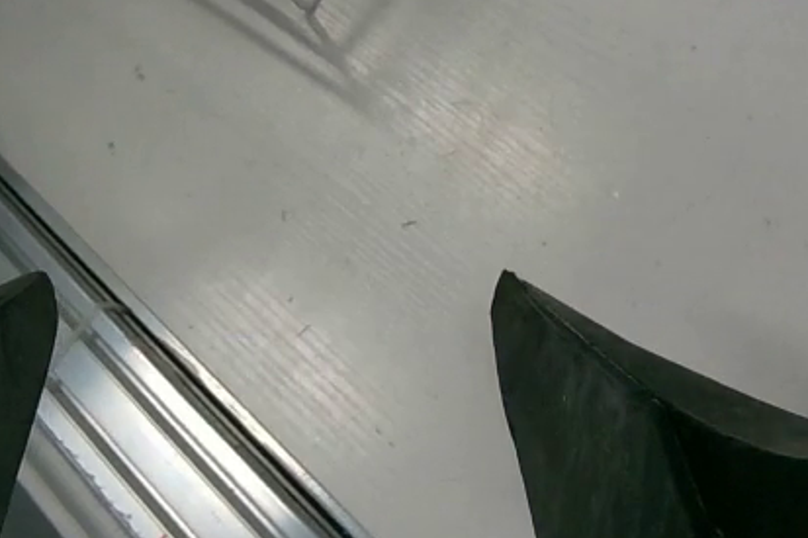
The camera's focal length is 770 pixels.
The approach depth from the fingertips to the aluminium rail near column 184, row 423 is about 6.5cm.
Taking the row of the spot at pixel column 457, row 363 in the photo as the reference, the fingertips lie above it.
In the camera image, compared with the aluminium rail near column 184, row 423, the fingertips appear higher.
